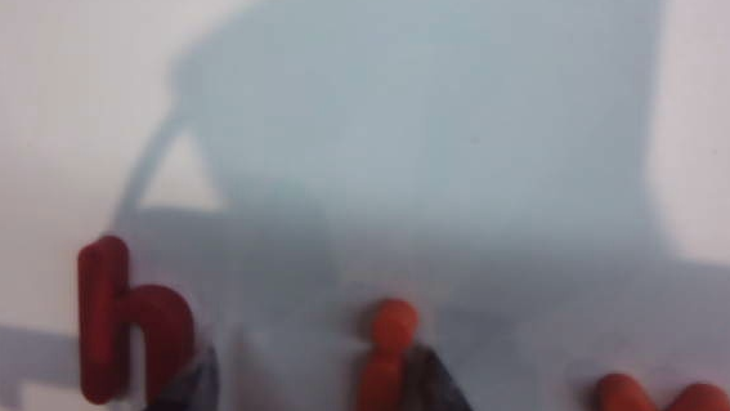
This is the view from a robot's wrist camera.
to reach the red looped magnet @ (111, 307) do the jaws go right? no
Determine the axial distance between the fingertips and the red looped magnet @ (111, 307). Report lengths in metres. 0.008 metres
